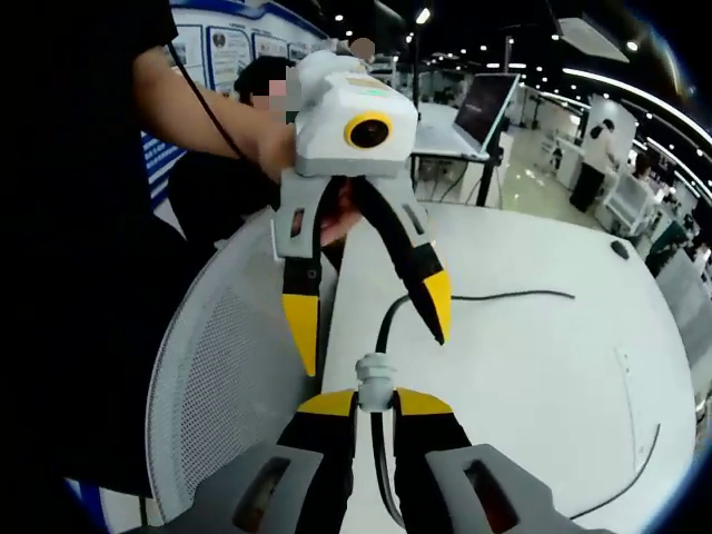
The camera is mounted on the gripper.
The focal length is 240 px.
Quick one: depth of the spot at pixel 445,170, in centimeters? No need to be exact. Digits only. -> 214
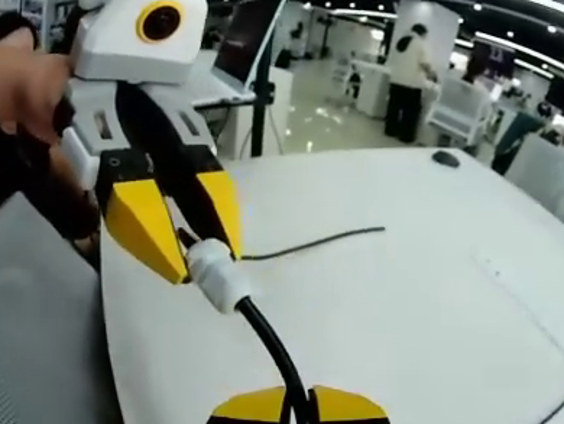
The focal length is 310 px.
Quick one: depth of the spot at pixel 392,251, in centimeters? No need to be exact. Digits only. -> 47
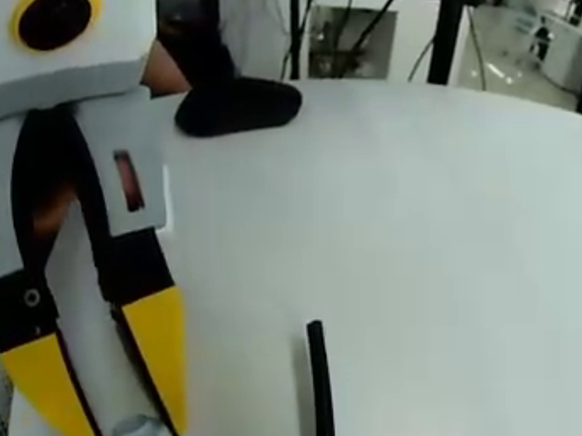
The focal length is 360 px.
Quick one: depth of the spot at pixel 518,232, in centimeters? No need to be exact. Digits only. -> 19
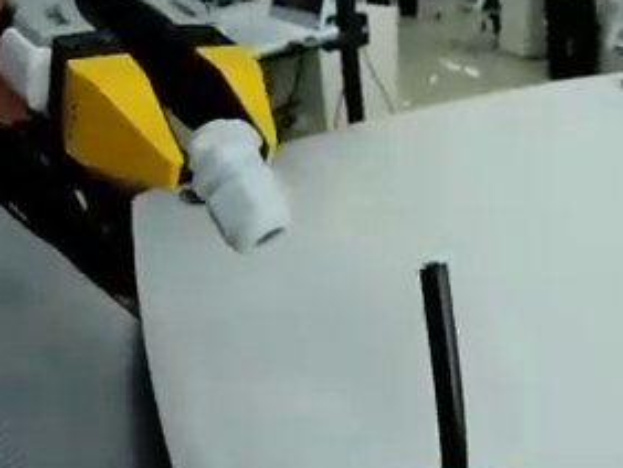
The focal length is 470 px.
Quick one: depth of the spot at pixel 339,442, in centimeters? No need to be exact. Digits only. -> 27
